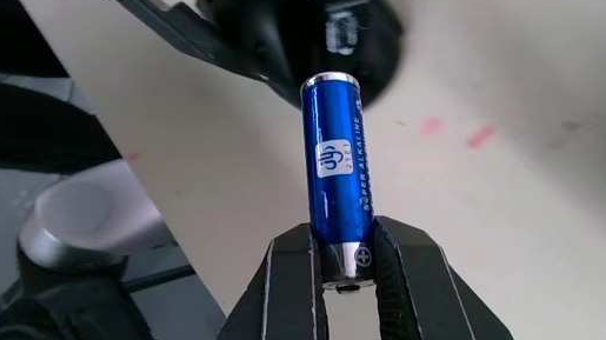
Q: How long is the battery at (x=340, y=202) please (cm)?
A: 5.0 cm.
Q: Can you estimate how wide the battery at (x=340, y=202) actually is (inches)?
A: 0.5 in.
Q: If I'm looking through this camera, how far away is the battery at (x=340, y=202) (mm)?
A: 96 mm.
